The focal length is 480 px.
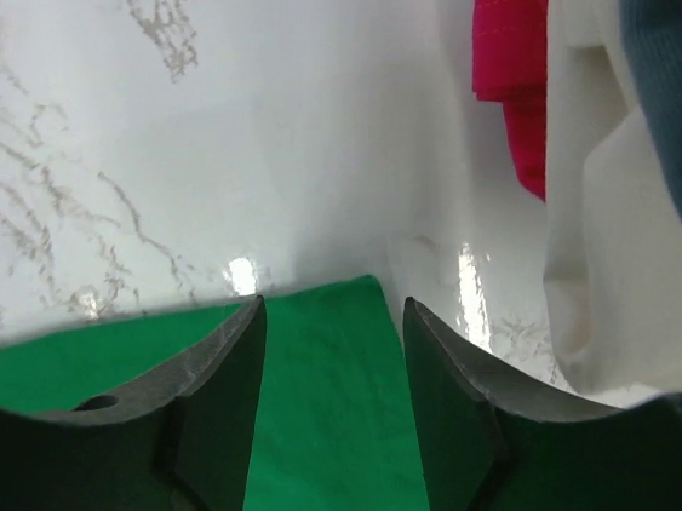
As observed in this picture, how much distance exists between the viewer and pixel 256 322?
0.131 m

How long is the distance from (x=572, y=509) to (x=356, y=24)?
147mm

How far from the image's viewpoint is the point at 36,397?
19.6 cm

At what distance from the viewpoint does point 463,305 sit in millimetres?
170

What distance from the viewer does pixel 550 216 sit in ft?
0.375

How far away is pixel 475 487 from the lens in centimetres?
7.3

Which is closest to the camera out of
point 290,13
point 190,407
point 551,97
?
point 190,407

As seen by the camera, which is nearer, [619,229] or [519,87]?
[619,229]

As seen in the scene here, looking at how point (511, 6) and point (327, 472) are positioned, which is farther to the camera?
point (327, 472)

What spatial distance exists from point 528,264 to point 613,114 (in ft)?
0.250

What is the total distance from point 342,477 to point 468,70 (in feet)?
0.520

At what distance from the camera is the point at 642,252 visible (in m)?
0.081

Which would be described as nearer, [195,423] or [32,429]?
[32,429]

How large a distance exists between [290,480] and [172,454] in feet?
0.455

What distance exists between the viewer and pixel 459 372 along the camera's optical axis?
3.50 inches

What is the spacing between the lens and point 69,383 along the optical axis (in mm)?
192

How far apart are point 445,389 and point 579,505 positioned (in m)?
0.044

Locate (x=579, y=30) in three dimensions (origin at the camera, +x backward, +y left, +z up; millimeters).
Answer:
(-93, -48, 45)

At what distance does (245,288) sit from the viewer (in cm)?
17.7

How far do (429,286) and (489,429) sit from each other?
105mm

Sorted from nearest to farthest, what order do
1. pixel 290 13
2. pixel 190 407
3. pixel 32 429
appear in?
pixel 32 429 < pixel 190 407 < pixel 290 13

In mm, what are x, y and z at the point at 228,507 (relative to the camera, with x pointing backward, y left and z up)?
(-101, 24, -54)

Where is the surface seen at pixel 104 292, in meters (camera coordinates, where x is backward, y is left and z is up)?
(-0.184, 0.092, -0.014)
